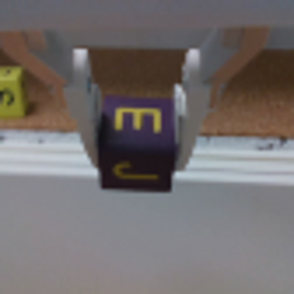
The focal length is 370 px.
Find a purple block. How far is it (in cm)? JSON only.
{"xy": [138, 148], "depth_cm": 18.3}
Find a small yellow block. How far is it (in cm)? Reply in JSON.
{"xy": [12, 99], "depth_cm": 31.9}
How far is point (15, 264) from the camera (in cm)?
29.8
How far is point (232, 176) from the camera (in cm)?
26.6
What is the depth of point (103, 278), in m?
0.305
